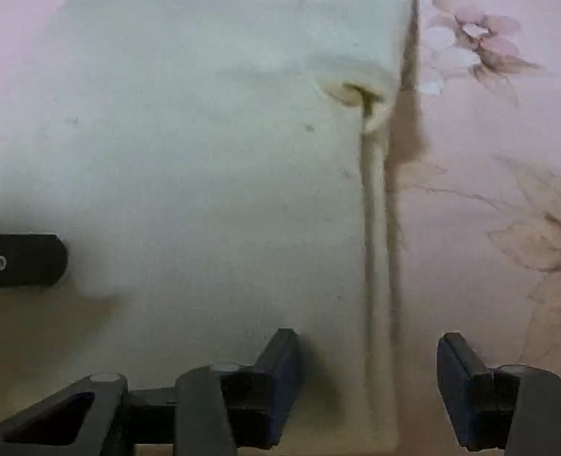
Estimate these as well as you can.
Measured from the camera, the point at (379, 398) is 163 millimeters away.
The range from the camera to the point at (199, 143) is 216 millimeters.
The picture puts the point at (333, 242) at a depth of 187 millimeters.
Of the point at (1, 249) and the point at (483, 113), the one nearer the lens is the point at (1, 249).
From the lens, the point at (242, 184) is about 203 millimeters away.
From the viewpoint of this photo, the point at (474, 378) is 97 millimeters away.
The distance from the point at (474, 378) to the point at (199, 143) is 151 millimeters.
